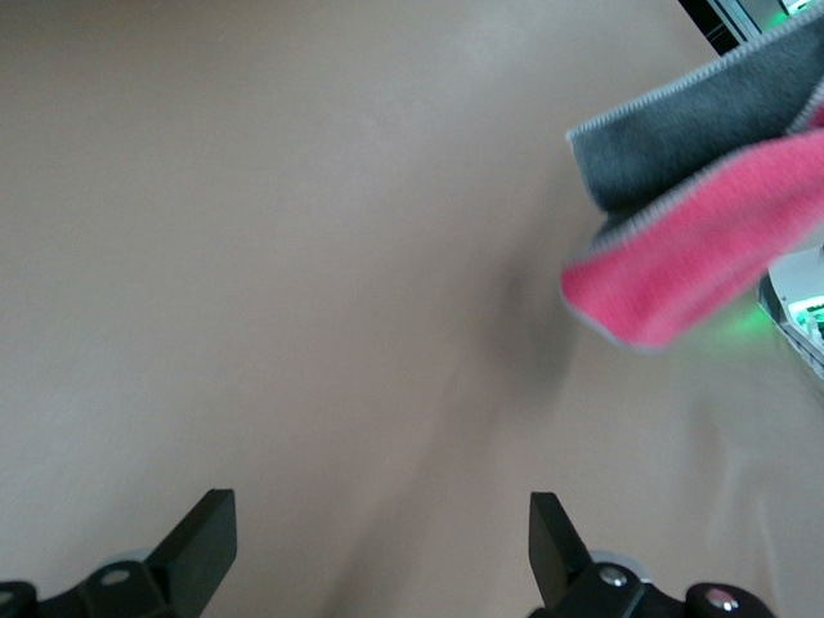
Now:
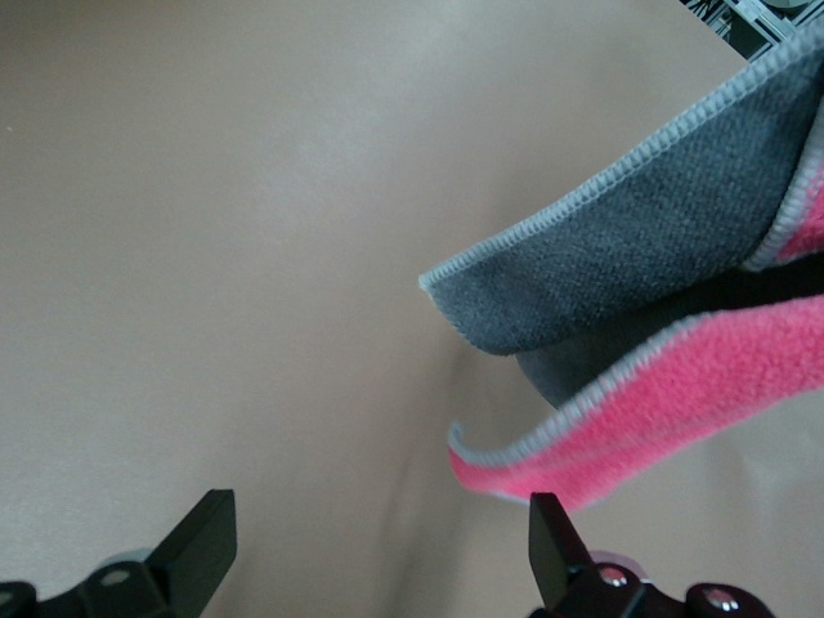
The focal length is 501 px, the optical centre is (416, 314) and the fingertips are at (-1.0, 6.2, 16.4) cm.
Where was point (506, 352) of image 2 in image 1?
[606, 205]
